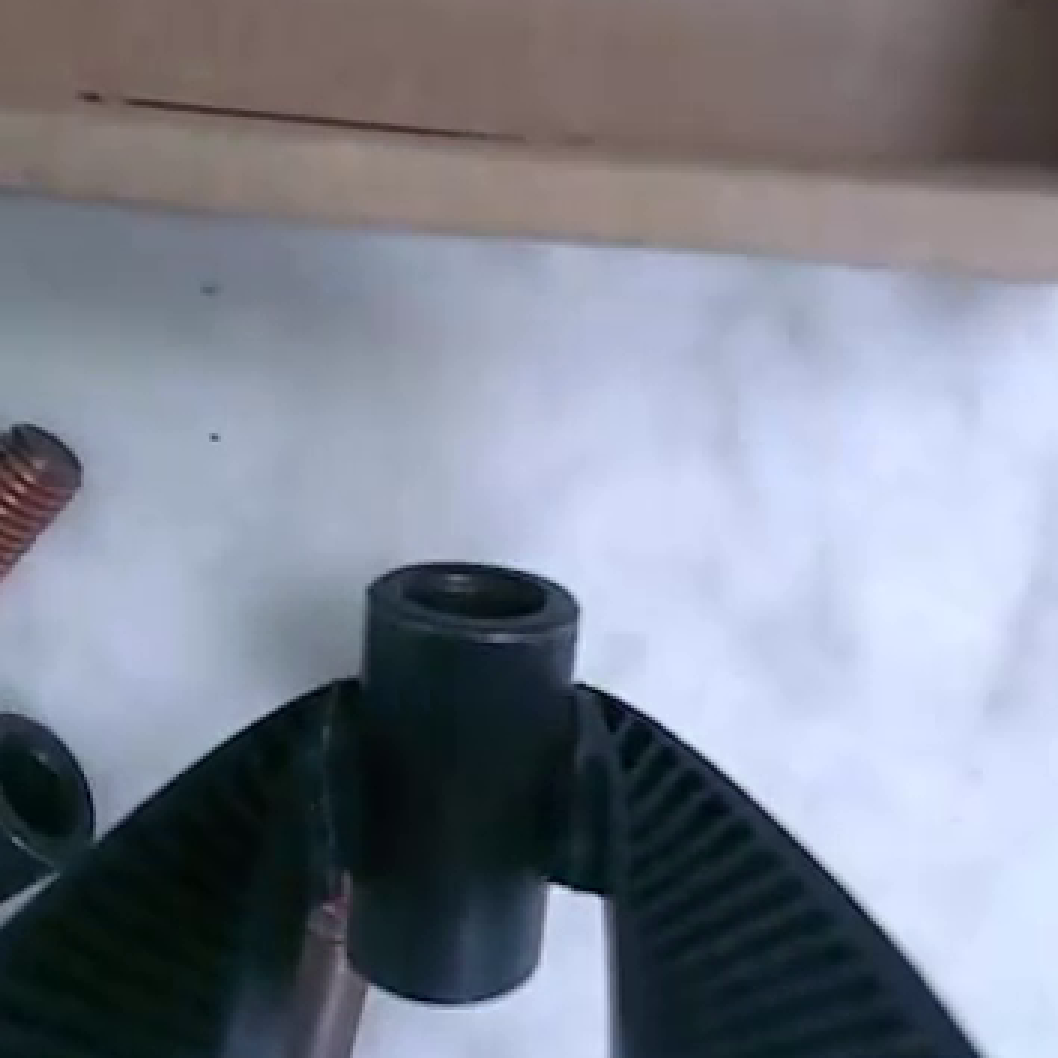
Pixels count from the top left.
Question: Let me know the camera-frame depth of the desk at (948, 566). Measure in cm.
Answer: 14

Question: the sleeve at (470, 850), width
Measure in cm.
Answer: 2

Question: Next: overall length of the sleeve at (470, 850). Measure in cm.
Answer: 4

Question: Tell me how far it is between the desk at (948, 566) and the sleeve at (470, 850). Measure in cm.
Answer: 6

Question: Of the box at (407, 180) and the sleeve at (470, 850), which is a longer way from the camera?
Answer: sleeve

